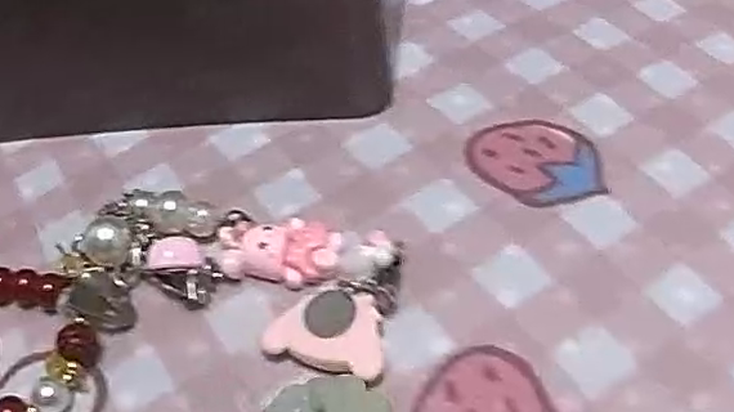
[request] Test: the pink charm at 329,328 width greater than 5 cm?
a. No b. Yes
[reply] a
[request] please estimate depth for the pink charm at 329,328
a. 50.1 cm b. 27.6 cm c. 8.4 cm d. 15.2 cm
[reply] d
